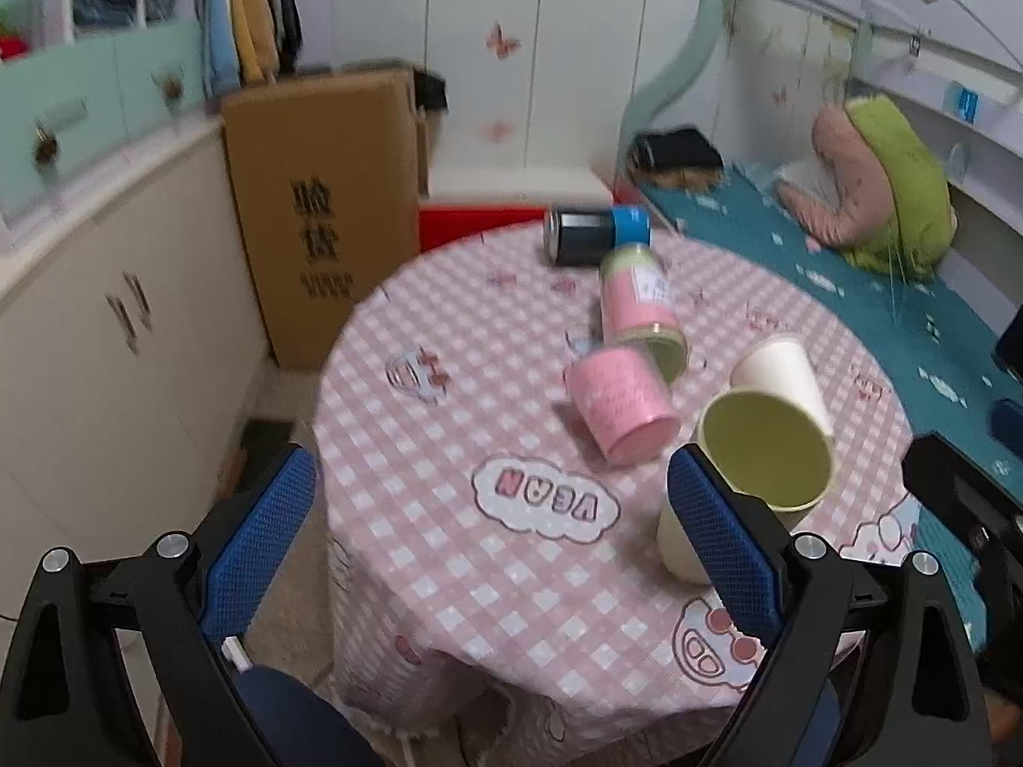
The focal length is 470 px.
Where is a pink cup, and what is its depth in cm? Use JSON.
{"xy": [619, 393], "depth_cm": 29.4}
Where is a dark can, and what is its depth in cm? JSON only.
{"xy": [581, 238], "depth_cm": 49.4}
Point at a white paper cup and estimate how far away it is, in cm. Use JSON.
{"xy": [776, 365], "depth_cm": 30.4}
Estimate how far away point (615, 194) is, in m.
1.811
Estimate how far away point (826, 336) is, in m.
0.433
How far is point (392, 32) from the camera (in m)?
1.425
